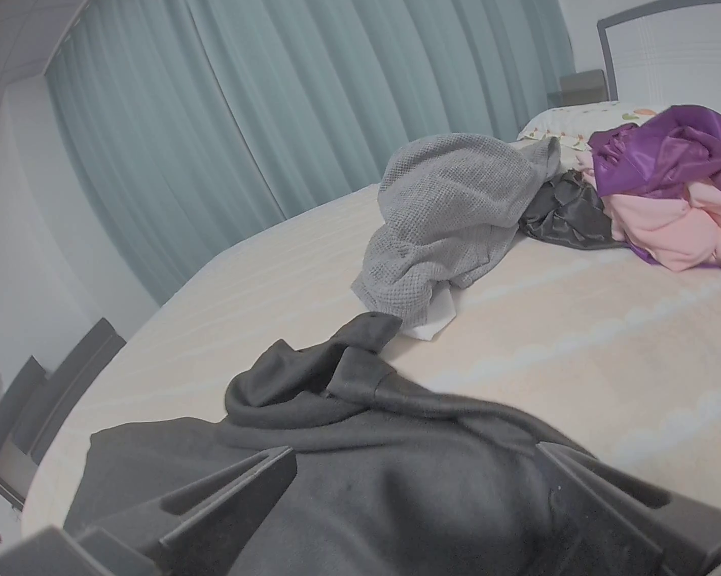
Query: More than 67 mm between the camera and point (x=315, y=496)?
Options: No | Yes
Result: Yes
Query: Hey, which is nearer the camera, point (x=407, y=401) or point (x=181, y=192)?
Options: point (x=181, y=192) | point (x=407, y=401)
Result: point (x=407, y=401)
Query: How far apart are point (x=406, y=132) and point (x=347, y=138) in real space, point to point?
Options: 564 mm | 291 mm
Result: 291 mm
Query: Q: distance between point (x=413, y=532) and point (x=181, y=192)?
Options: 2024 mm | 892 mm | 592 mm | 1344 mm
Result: 2024 mm
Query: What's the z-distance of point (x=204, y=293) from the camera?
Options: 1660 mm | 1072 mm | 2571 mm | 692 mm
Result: 692 mm
